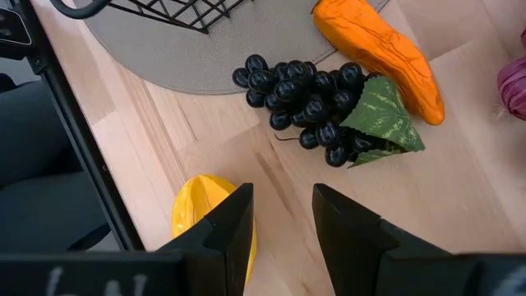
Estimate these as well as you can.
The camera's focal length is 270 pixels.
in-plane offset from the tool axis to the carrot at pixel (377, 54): 7 cm right and 5 cm up.
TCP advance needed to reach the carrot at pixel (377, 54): 11 cm.
